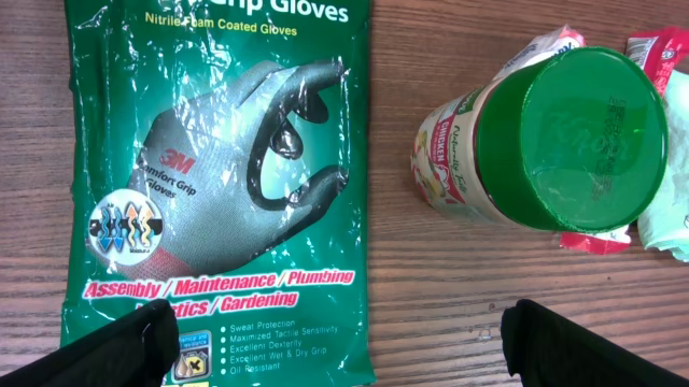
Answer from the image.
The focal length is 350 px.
[request] Moving the green-lidded jar located at (539, 156) toward the green glove pack located at (219, 84): is that a move to the left or to the right in this view?
[reply] left
[request] The green glove pack located at (219, 84) doesn't move. Which direction in the frame, up or down, does the green-lidded jar located at (539, 156) have to travel to reach it?
[reply] up
